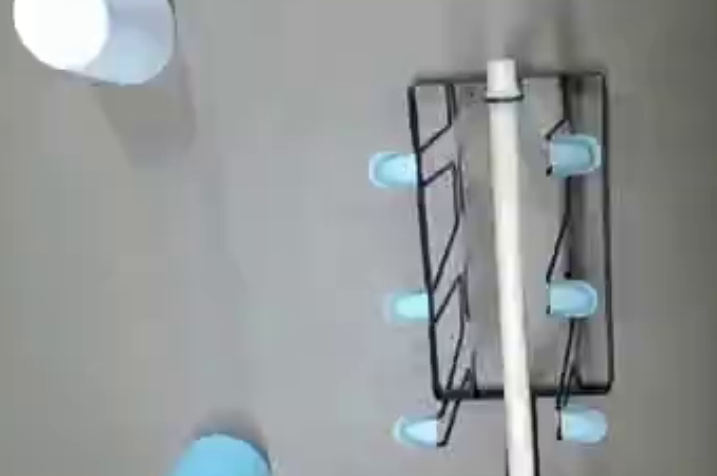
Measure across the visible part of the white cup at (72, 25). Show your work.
Physical span ≈ 9.8 cm
Edges: (15, 25), (173, 25)
Span in the image = 173 - 15 = 158 px
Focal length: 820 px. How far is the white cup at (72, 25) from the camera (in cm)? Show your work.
Depth = focal length · physical span / span in the image = 820 · 9.8 / 158 = 50.9 cm
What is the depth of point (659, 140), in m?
0.56
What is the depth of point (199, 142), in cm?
57.0
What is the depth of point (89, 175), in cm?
57.9
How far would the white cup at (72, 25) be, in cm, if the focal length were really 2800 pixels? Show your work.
Depth = focal length · physical span / span in the image = 2800 · 9.8 / 158 = 173.7 cm
